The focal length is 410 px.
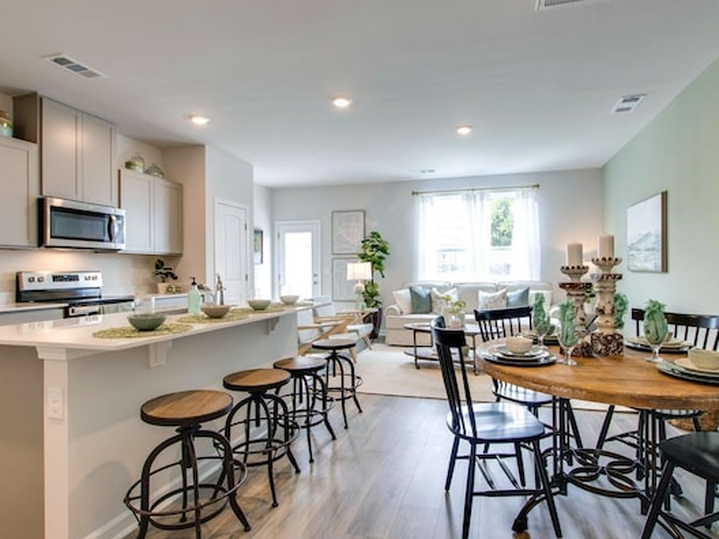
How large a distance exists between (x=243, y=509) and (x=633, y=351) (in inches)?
86.8

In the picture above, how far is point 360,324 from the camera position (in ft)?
19.9

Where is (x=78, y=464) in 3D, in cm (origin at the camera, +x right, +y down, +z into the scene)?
(-116, 81, 179)

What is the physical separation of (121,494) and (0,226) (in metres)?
2.66

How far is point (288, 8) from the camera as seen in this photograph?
2446mm

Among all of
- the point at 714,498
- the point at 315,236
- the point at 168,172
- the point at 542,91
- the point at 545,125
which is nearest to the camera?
the point at 714,498

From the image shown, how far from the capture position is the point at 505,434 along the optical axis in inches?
71.8

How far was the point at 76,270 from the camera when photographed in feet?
14.3

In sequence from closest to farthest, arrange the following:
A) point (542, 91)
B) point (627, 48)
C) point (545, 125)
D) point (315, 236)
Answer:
1. point (627, 48)
2. point (542, 91)
3. point (545, 125)
4. point (315, 236)

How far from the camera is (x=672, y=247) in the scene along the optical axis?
145 inches

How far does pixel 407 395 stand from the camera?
397 centimetres

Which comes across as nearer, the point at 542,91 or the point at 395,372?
the point at 542,91

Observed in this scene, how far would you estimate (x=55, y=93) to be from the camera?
3691 millimetres

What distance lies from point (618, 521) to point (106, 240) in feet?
15.3

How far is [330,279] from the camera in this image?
767 centimetres

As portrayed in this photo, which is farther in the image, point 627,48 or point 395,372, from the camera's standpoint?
point 395,372

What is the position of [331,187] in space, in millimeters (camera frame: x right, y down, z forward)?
(-492, -1518, 7631)

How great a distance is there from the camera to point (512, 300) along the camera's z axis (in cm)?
610

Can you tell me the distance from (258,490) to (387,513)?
2.52 ft

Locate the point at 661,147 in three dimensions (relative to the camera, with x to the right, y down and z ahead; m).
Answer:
(3.01, -1.22, 3.90)

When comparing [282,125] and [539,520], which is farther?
[282,125]

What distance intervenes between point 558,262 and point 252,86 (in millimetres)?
5247

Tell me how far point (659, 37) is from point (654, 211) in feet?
6.50
